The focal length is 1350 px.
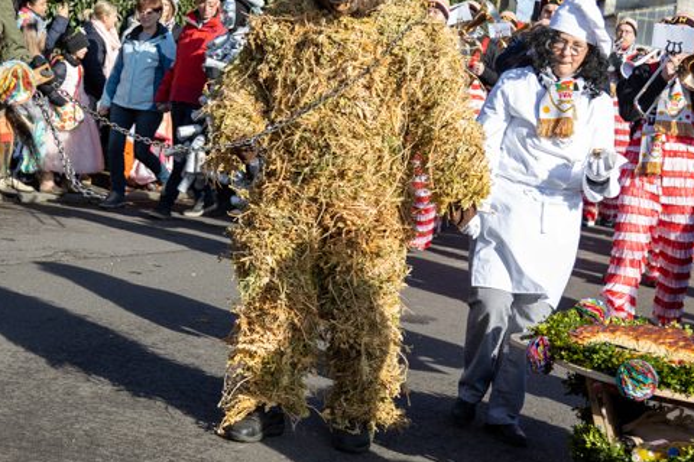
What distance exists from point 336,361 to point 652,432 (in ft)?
4.32

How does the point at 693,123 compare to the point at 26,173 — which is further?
the point at 26,173

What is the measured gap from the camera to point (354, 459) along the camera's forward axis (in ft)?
18.8

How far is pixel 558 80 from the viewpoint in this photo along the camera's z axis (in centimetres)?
638

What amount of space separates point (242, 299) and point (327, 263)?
1.26 feet

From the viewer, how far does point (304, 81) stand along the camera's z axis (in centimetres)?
551

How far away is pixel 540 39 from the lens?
6483 millimetres

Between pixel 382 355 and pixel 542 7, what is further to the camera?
pixel 542 7

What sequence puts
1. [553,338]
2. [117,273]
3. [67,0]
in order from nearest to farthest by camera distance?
[553,338], [117,273], [67,0]

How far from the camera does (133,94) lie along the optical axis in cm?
1330

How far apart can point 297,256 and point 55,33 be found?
9025 millimetres

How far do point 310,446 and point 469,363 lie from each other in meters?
1.02

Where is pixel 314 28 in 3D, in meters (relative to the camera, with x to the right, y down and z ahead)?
(-0.13, -0.84, 5.55)

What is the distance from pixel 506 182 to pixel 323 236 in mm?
1217

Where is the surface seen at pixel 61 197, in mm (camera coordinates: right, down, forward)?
(-2865, -340, 13445)

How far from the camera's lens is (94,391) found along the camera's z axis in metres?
6.19

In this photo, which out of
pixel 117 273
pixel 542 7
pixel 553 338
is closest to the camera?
pixel 553 338

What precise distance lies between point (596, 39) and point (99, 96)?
9303 mm

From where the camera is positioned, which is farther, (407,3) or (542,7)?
(542,7)

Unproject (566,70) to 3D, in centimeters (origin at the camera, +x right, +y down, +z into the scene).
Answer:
(103, -76, 637)

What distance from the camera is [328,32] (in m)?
5.53

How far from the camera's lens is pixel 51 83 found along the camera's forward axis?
17.5ft

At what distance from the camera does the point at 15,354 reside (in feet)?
22.0
